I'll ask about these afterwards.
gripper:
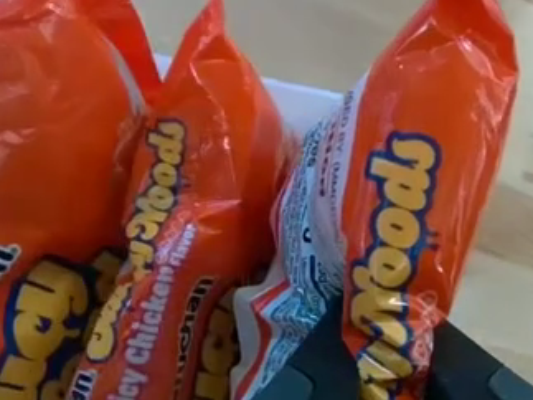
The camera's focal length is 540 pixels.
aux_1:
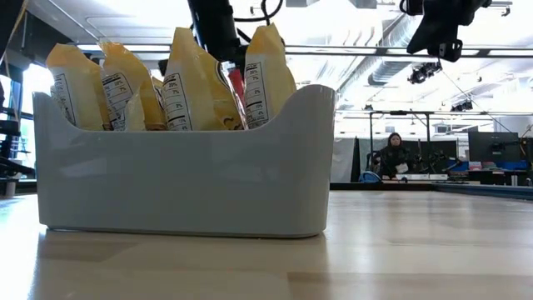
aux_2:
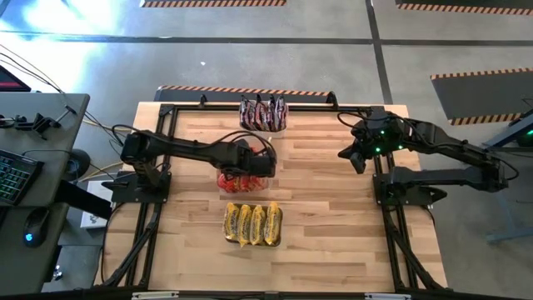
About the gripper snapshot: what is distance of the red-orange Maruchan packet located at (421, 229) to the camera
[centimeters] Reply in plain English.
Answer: It's roughly 7.7 centimeters from the lens.
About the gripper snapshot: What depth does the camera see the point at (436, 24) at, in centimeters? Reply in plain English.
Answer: It's about 8.6 centimeters away.
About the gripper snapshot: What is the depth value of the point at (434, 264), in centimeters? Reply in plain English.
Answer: Around 7.7 centimeters.
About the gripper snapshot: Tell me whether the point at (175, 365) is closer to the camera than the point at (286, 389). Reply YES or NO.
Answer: NO
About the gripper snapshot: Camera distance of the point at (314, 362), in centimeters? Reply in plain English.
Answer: The depth is 7.4 centimeters.
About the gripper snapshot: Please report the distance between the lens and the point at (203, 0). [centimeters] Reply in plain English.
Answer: The depth is 23.2 centimeters.
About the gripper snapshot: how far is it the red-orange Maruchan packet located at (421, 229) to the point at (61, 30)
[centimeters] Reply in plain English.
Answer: About 9.8 centimeters.
